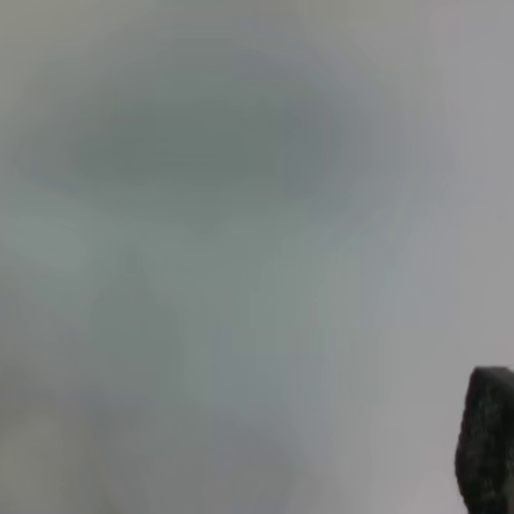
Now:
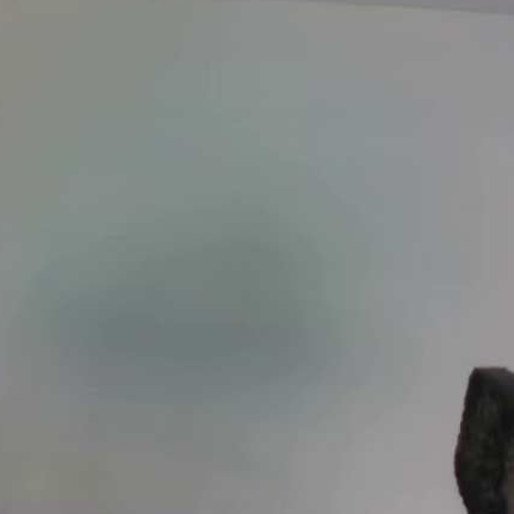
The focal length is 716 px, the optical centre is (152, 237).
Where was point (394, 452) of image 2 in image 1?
[430, 307]
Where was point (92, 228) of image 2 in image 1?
[92, 43]
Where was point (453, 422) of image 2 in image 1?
[500, 272]
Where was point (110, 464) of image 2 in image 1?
[119, 321]
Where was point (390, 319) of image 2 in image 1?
[439, 152]
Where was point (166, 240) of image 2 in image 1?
[179, 58]
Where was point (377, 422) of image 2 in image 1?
[414, 273]
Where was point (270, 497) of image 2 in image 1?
[291, 357]
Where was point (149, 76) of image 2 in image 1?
out of view
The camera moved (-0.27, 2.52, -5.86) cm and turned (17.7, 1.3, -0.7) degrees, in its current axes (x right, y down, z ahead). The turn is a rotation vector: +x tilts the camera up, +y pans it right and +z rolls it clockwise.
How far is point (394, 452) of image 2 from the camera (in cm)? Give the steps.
Same point in image 1: (430, 307)
Lens distortion: small
Corrected for the turn = (430, 307) rotated by (-17.7, -1.3, 0.7) degrees = (431, 547)
Disparity in y = 547 − 452 = 95 px
Pixels from centre = 547 − 237 = 310 px
Depth = (focal length × move down − pixels from centre × move ahead) ÷ disparity = (716 × 2.52 − 310 × (-5.86)) ÷ 95 = (1804.32 − (-1816.6)) ÷ 95 = 3620.92 ÷ 95 = 38.1 cm
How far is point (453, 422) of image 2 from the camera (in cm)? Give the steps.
Same point in image 1: (500, 272)
Lens distortion: small
Corrected for the turn = (500, 272) rotated by (-17.7, -1.3, 0.7) degrees = (501, 508)
Disparity in y = 508 − 422 = 86 px
Pixels from centre = 508 − 237 = 271 px
Depth = (focal length × move down − pixels from centre × move ahead) ÷ disparity = (716 × 2.52 − 271 × (-5.86)) ÷ 86 = (1804.32 − (-1588.06)) ÷ 86 = 3392.38 ÷ 86 = 39.4 cm
